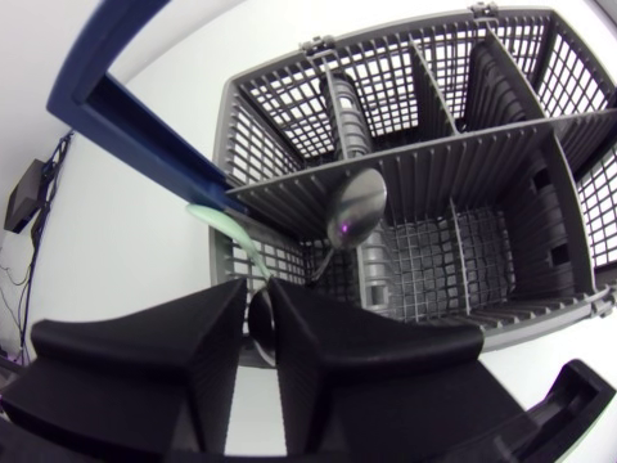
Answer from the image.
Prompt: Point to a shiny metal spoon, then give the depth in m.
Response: <355, 210>, 0.11 m

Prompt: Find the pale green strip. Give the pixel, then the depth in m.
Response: <225, 230>, 0.11 m

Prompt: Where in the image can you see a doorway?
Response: I'd need a view that shows the doorway, and this one doesn't.

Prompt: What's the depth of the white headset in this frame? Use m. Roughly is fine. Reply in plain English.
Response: I can't answer that: there isn't a white headset in the photo.

